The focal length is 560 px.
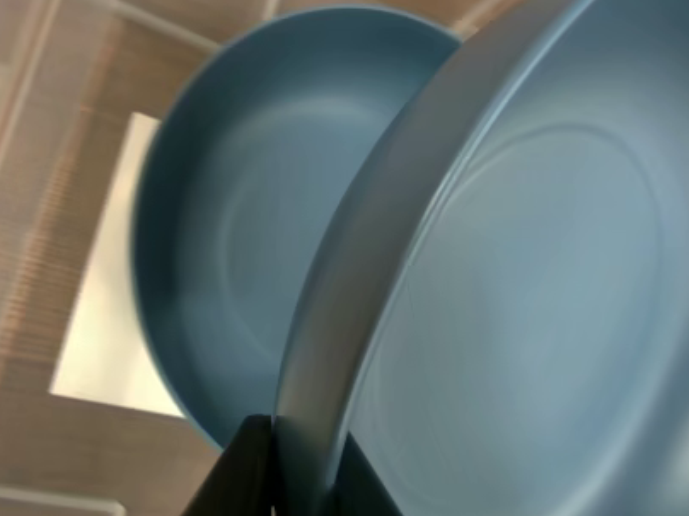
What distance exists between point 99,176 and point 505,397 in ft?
0.60

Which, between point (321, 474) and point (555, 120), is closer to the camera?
point (321, 474)

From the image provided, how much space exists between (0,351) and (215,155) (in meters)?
0.12

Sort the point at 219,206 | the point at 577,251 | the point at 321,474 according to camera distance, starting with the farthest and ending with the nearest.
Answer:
the point at 219,206 > the point at 577,251 > the point at 321,474

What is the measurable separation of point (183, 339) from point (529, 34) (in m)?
0.17

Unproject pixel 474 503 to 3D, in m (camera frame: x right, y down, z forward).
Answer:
(0.037, 0.071, 0.165)

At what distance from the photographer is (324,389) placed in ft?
0.25

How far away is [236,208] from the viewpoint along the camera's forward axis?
23.5cm

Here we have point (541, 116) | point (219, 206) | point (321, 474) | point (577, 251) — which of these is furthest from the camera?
point (219, 206)

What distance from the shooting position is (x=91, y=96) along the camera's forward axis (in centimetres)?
23.2

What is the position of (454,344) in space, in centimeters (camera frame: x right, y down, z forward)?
(2.9, 2.3, 14.9)

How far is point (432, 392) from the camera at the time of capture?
149 millimetres

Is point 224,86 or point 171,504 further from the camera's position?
point 171,504

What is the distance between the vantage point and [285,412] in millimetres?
86

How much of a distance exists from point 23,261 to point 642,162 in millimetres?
225

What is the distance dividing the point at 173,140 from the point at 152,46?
7.6cm

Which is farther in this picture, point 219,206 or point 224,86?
point 219,206

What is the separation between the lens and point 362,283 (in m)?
0.08

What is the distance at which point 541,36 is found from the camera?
7.4 centimetres

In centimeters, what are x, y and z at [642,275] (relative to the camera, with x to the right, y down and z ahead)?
(9.0, 0.5, 17.4)

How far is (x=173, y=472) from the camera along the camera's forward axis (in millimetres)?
241

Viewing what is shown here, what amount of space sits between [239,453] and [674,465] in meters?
0.17

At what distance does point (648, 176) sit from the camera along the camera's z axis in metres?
0.16
